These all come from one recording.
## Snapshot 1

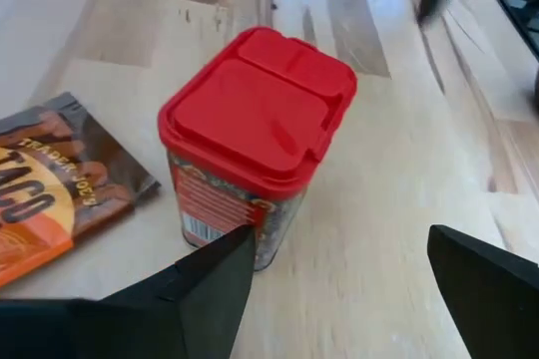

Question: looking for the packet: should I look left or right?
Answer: left

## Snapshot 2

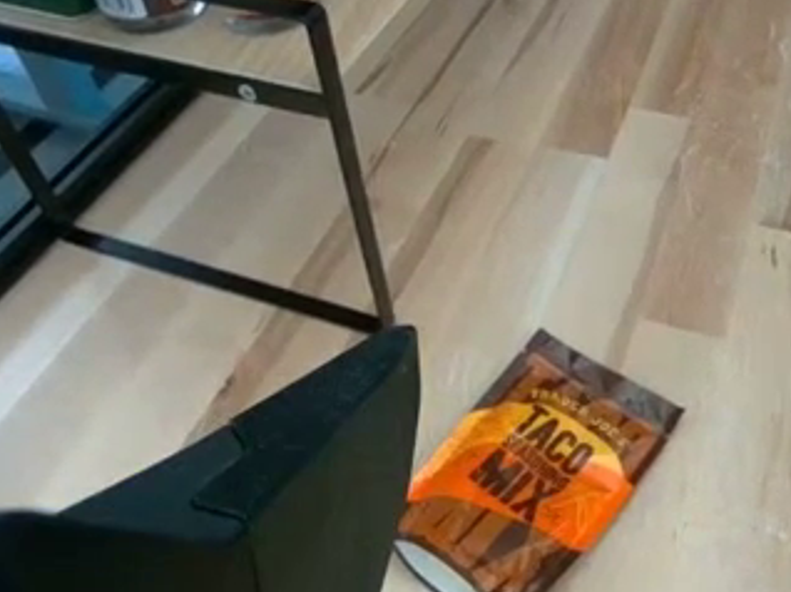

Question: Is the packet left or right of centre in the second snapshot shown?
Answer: right

